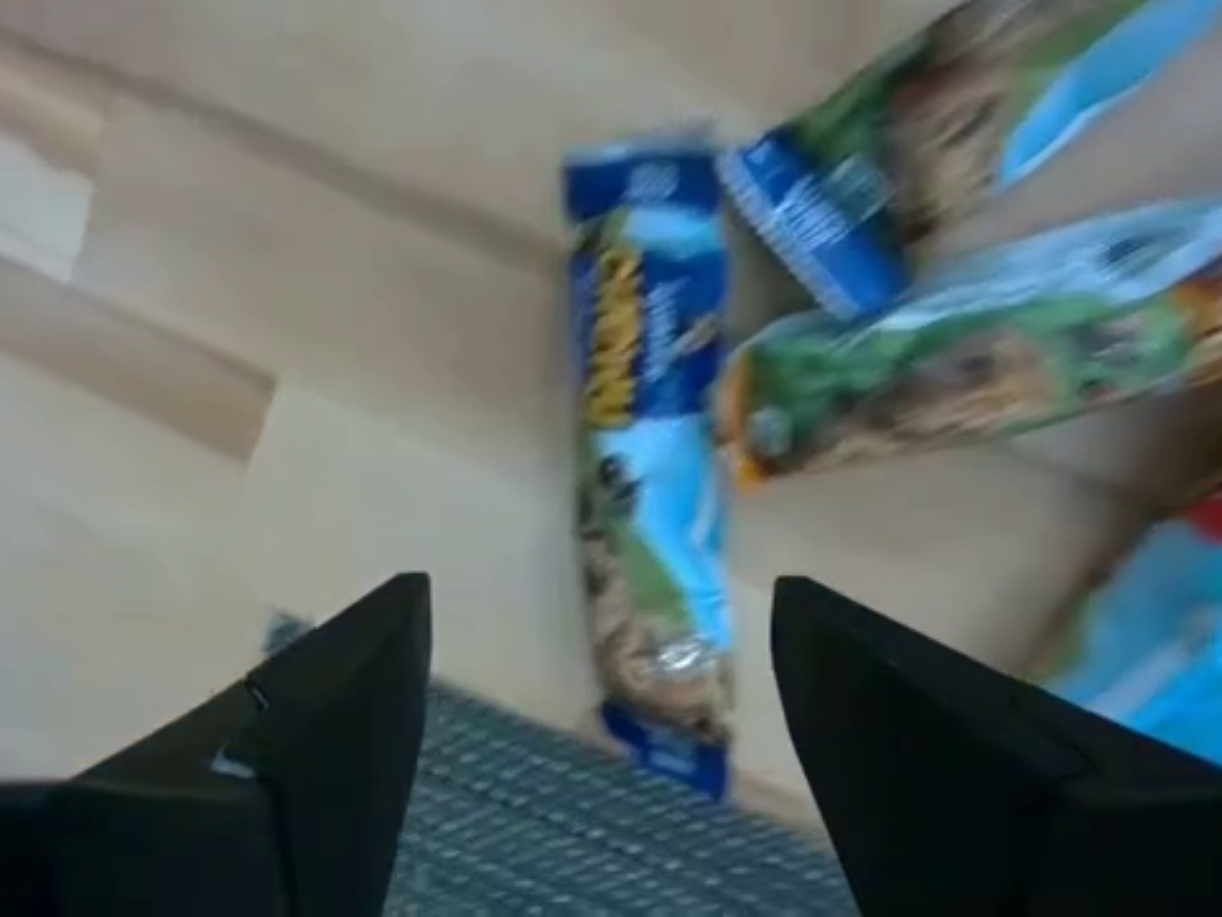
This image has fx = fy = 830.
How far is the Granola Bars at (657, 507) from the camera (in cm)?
17.2
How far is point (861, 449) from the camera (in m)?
0.155
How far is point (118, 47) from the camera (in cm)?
16.9
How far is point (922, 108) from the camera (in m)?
0.140
